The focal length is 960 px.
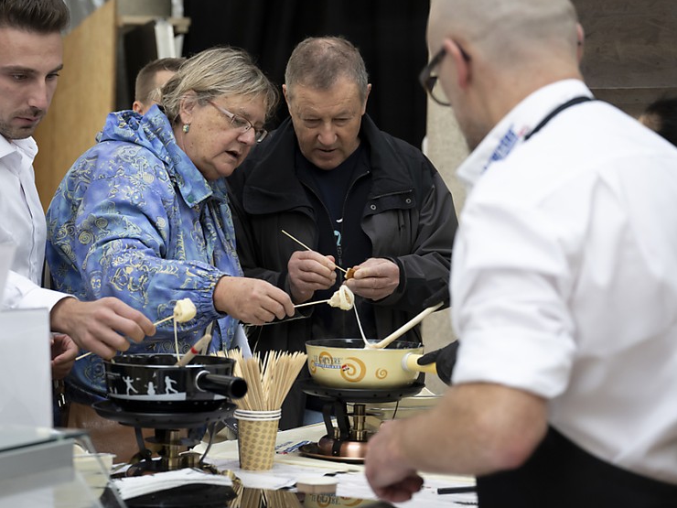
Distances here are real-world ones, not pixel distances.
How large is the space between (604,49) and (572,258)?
288 centimetres

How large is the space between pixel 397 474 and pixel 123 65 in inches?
204

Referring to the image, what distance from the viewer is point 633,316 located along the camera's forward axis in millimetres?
1152

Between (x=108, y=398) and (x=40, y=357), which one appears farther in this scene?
(x=108, y=398)

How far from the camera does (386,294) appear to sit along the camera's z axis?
283 cm

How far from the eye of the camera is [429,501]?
1876 mm

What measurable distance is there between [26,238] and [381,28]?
2933mm

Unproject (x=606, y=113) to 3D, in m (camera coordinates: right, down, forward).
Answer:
(0.35, -0.18, 1.26)

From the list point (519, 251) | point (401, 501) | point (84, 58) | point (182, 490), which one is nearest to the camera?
point (519, 251)

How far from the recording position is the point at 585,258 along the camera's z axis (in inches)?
44.5

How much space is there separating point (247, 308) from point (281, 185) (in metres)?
0.82

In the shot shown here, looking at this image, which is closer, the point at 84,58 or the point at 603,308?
the point at 603,308

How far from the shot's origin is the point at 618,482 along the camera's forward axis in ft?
3.95

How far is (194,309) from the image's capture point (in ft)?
6.89

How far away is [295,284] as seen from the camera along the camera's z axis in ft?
9.04

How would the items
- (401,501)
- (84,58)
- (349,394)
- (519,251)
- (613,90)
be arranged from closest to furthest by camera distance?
(519,251) < (401,501) < (349,394) < (613,90) < (84,58)

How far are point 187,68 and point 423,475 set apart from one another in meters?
1.30

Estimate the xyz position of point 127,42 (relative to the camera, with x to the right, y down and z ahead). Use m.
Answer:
(-1.30, -1.30, 5.93)

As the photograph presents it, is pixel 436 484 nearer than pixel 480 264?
No

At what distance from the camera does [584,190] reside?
114cm

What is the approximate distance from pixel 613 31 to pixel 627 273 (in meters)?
2.86

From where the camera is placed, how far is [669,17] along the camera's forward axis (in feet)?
12.1

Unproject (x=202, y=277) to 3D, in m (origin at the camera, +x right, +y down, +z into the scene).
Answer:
(-0.33, 0.06, 2.33)
